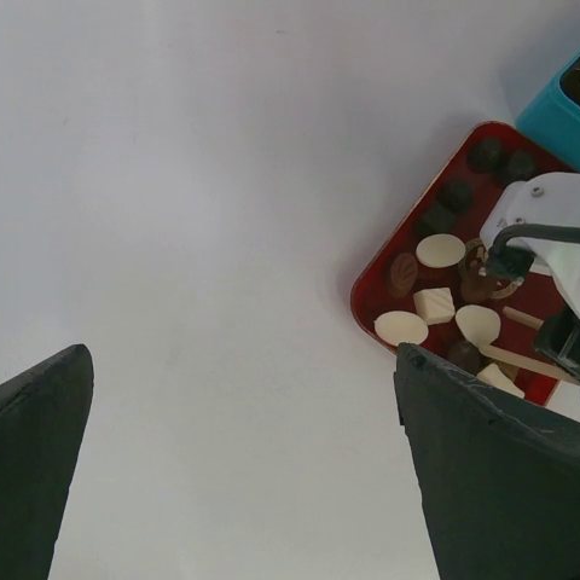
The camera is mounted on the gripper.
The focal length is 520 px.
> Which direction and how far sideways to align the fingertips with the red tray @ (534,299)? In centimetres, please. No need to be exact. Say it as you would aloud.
Right by twenty-four centimetres
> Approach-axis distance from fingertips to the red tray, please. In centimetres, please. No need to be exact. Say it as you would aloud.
Nineteen centimetres
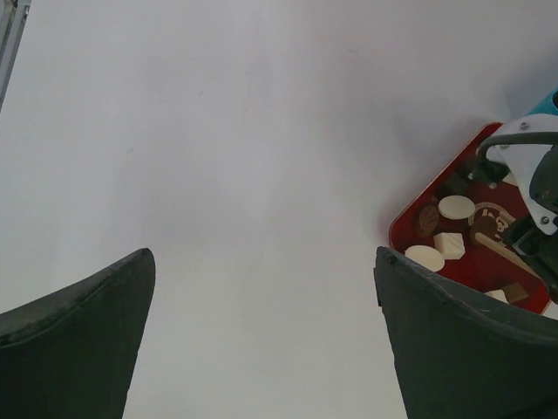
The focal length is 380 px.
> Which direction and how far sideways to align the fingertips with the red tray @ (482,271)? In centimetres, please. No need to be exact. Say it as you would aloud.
Right by twenty-three centimetres
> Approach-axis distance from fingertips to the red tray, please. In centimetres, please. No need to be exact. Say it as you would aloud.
Twelve centimetres
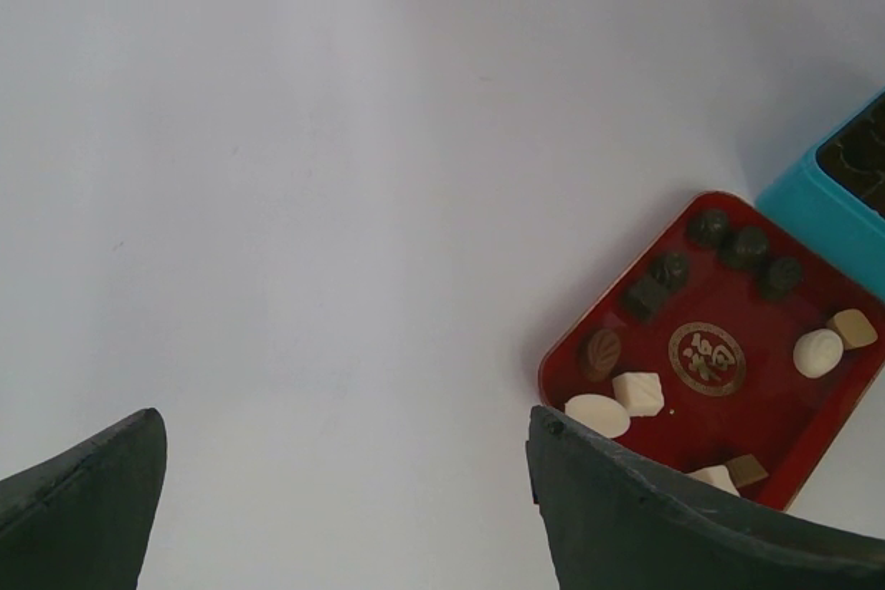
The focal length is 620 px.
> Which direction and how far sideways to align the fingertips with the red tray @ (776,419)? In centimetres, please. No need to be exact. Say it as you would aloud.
Right by twenty-nine centimetres
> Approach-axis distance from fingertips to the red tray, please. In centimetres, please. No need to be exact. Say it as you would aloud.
Fourteen centimetres
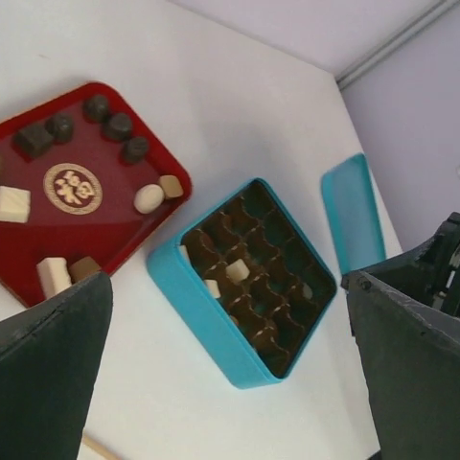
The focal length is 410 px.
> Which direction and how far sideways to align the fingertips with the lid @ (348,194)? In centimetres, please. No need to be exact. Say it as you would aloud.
Right by thirteen centimetres
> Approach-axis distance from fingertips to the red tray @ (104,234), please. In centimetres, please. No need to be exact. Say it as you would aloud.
Eighteen centimetres
